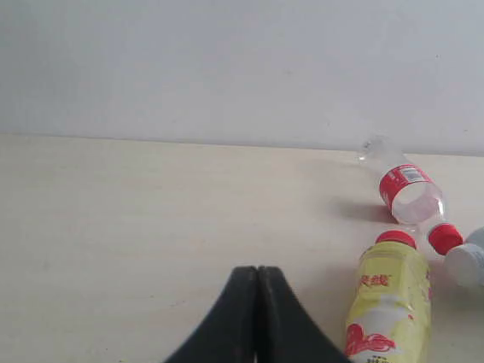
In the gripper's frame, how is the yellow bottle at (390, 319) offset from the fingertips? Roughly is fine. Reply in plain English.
It's 10 centimetres right, 13 centimetres down and 15 centimetres forward.
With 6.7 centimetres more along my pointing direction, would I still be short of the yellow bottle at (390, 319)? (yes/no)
Yes
